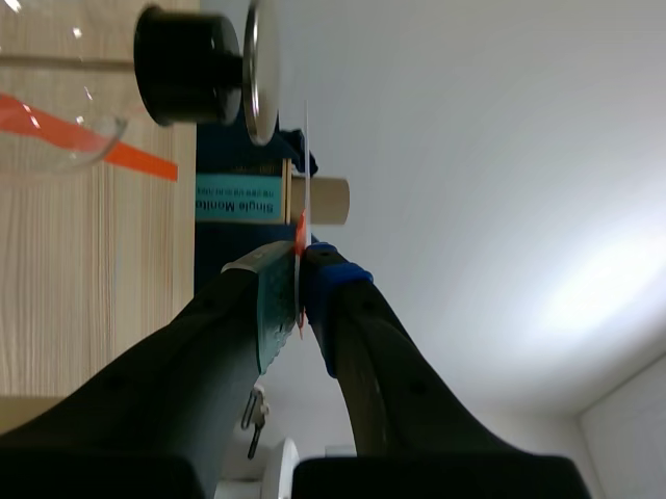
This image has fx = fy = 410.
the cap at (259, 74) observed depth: 12.4 centimetres
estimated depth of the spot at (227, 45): 13.0 centimetres
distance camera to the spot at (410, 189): 117.8 centimetres
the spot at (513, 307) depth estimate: 157.5 centimetres
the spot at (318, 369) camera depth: 206.9 centimetres
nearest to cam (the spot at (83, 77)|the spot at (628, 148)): the spot at (83, 77)
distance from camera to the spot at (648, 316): 155.7 centimetres
